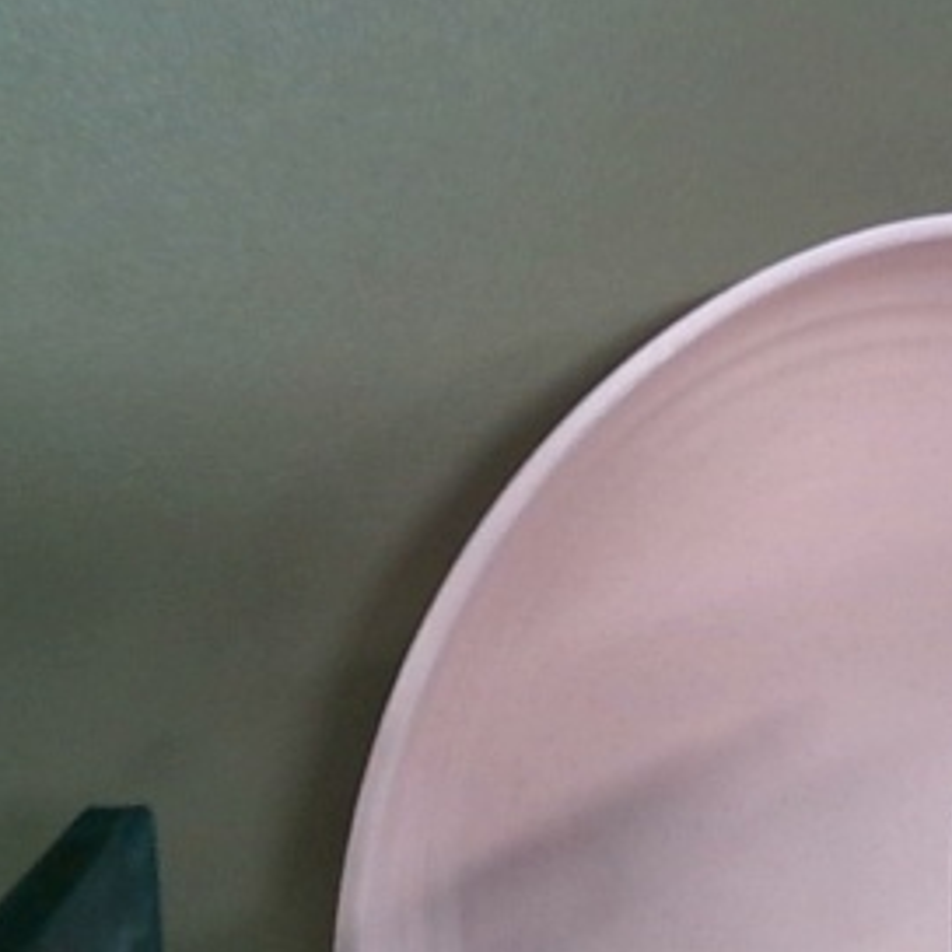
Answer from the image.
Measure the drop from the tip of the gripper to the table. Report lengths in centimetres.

3.7 cm

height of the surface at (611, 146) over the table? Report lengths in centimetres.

0.0 cm

